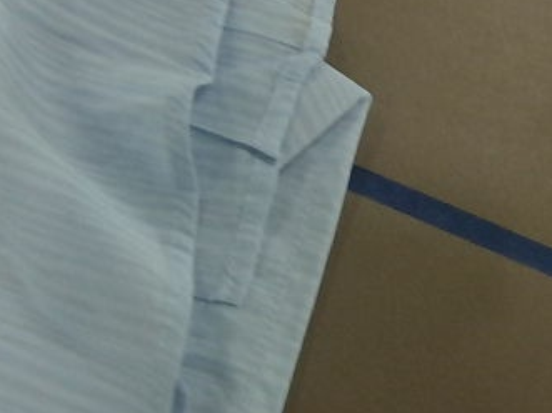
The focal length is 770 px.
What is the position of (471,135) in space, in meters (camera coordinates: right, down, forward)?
(0.074, -0.027, 0.286)

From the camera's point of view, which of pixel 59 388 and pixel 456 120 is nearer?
pixel 59 388

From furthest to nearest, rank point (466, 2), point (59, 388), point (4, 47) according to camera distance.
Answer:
point (466, 2)
point (4, 47)
point (59, 388)

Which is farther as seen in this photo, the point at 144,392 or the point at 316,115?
the point at 316,115

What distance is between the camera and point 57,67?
0.273m

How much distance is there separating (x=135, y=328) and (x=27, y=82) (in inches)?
3.62

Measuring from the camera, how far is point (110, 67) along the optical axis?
27.3cm

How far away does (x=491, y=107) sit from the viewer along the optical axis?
0.289m

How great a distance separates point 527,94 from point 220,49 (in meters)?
0.119

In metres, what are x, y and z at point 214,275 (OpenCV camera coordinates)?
(-0.020, 0.023, 0.265)

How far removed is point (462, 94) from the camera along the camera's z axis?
0.949 feet

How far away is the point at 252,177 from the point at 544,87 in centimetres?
12.1

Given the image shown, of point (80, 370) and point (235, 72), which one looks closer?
point (80, 370)

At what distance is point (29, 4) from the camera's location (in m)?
0.277

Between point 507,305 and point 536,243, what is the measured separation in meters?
0.026

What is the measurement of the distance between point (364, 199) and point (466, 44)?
0.248ft

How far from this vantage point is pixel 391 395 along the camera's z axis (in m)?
0.266

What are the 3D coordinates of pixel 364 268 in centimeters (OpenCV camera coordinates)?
(3.1, 2.2, 27.4)

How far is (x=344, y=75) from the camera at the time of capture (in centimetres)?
28.5

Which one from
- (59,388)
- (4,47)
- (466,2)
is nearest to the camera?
(59,388)

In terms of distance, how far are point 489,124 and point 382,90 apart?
43 mm

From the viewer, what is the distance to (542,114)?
290 mm

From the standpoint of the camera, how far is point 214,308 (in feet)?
0.865
